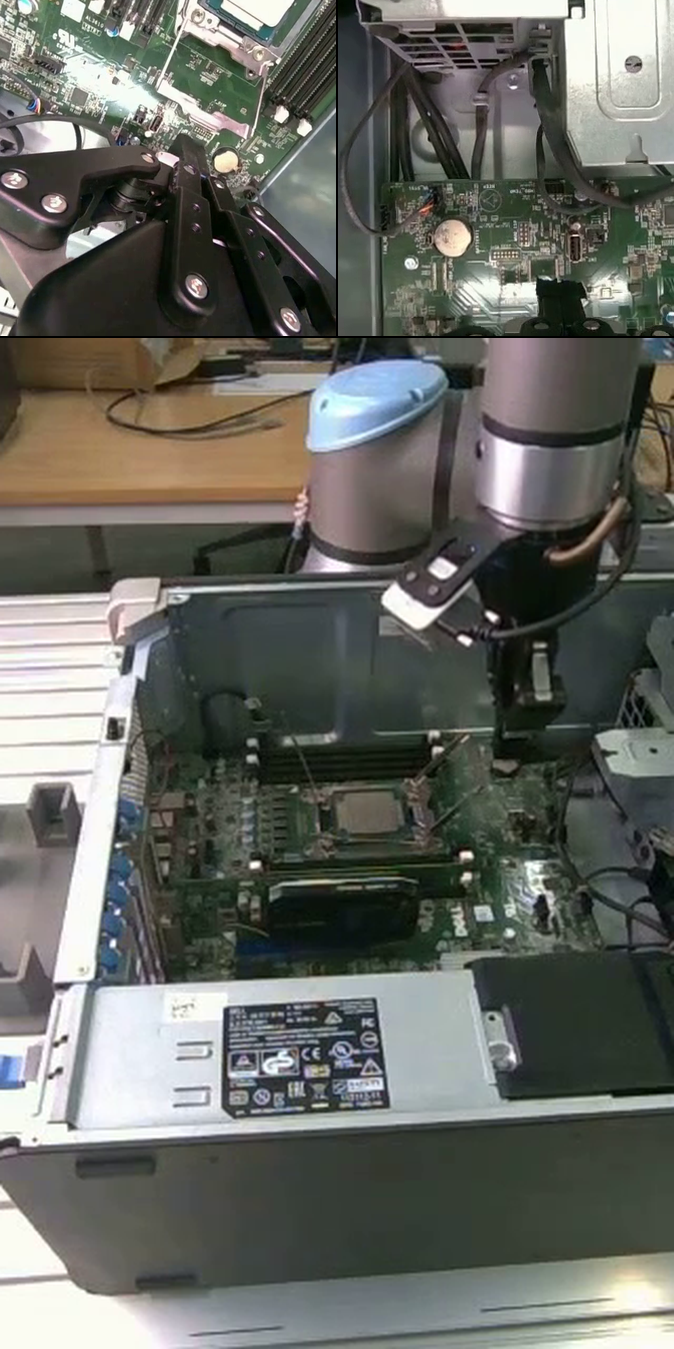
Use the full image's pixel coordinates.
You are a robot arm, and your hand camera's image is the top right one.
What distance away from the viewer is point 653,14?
5.37 inches

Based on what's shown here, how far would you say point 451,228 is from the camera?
219mm

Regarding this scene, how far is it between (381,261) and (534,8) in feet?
0.533

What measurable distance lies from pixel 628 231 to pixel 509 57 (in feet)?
0.379

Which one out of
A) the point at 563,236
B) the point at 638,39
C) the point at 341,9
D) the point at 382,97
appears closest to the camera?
the point at 638,39

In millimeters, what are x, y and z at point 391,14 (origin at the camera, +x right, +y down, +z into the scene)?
(-41, -55, 143)

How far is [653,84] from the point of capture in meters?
0.137

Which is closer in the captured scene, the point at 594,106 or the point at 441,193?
the point at 594,106

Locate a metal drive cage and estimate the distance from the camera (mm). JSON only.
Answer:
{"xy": [634, 49], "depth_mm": 137}

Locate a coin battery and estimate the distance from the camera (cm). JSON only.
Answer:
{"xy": [451, 238], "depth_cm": 22.0}

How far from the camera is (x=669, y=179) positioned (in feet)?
0.718

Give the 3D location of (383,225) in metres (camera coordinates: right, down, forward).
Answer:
(-0.065, 0.031, 0.220)

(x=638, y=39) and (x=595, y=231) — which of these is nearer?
(x=638, y=39)

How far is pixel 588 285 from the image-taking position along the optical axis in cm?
22.3

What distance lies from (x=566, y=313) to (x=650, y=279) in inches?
4.47

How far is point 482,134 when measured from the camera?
238 millimetres

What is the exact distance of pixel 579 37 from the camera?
0.455 ft

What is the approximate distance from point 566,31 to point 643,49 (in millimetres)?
28

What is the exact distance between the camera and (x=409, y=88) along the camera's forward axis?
229mm
